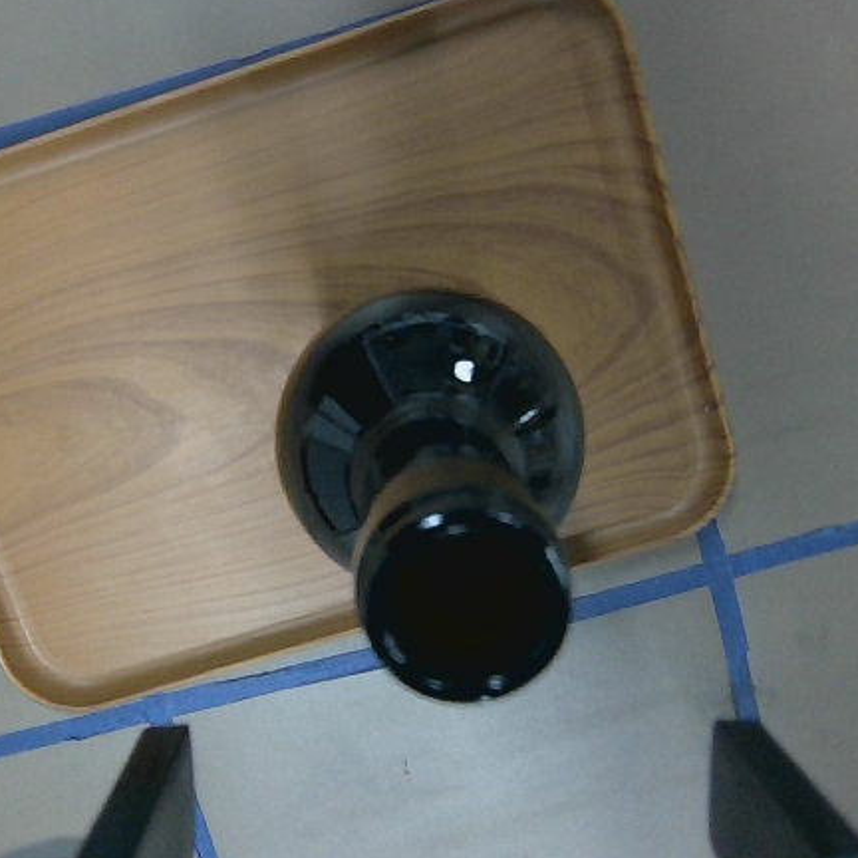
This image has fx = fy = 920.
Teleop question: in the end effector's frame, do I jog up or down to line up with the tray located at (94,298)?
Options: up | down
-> up
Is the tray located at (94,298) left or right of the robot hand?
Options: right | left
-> left
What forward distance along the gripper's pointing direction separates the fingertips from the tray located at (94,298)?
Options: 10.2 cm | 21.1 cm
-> 21.1 cm
